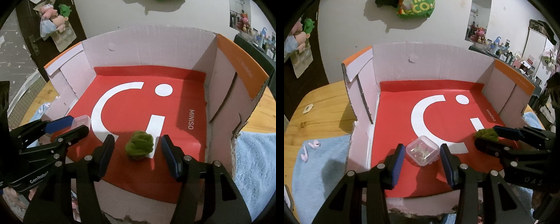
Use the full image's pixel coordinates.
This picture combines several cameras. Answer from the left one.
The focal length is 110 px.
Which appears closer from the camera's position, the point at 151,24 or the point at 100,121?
the point at 100,121

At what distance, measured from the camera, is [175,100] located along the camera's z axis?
168 millimetres

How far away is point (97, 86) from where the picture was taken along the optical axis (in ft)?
0.76

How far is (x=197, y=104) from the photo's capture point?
0.501ft

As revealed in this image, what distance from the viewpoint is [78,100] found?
0.22 metres

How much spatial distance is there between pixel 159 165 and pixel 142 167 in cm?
2.0

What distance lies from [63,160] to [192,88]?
218 millimetres

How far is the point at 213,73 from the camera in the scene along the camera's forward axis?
5.41 inches

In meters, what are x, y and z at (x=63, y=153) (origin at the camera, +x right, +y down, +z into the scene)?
(-0.078, 0.046, 0.086)

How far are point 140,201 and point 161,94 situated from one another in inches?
6.44

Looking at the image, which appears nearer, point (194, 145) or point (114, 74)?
point (194, 145)

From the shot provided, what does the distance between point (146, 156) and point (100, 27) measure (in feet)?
4.82

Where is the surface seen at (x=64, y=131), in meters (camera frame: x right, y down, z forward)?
(-0.138, 0.040, 0.165)

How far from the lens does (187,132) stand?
0.13 meters

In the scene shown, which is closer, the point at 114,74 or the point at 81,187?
the point at 81,187

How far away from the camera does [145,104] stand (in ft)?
0.57

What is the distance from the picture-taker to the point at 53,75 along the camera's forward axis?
14.9cm
